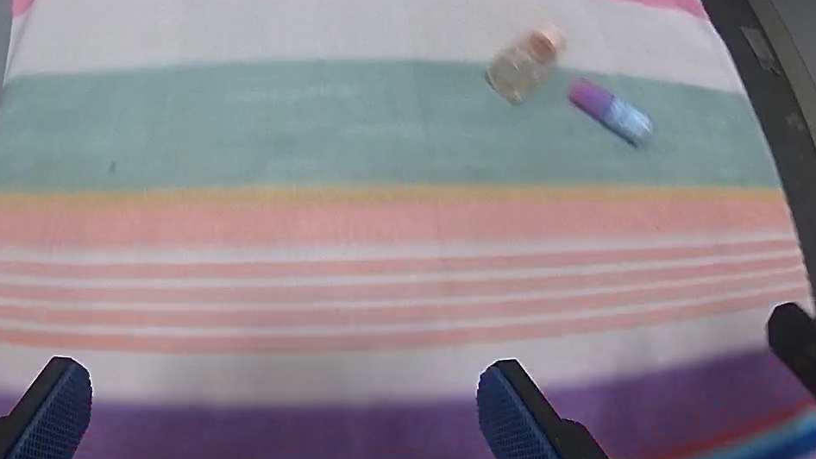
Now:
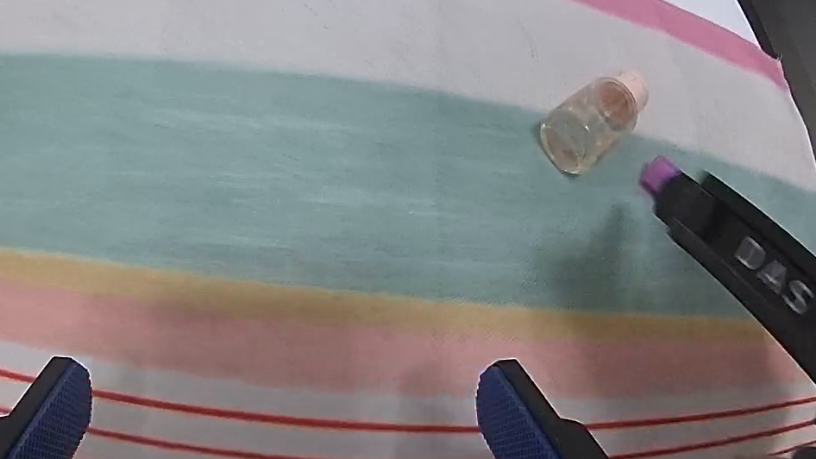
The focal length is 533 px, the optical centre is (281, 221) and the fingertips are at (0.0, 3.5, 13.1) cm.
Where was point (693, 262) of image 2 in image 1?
[623, 149]
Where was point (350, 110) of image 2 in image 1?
[357, 78]
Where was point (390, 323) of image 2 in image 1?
[404, 202]
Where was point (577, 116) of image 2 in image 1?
[510, 61]
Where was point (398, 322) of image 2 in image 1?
[409, 201]
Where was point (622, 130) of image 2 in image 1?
[548, 66]
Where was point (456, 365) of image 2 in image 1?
[450, 222]
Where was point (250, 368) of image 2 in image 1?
[319, 238]
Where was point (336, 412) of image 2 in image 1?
[378, 256]
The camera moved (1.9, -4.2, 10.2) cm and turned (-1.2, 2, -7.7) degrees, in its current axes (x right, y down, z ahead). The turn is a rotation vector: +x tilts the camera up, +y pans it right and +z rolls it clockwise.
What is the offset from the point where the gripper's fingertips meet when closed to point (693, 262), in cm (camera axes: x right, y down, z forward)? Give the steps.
Match in image 1: (623, 149)
Lens distortion: too large to triangulate
Estimated depth ~ 18.6 cm
Right of the camera ~ 18.6 cm
Down from the camera ~ 1.9 cm
From the fingertips = (right, down, depth) - fingertips = (18.6, 1.9, 18.6) - (0.0, 3.5, 13.1) = (18.6, -1.6, 5.5) cm
If I closed now, would that point be between the fingertips? no
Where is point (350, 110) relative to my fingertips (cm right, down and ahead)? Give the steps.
Match in image 1: (357, 78)
Lens distortion: too large to triangulate
Estimated depth ~ 20.1 cm
Right of the camera ~ 2.7 cm
Down from the camera ~ -4.3 cm
From the fingertips = (right, down, depth) - fingertips = (2.7, -4.3, 20.1) - (0.0, 3.5, 13.1) = (2.7, -7.8, 7.0) cm
If I closed now, would that point be between the fingertips? no
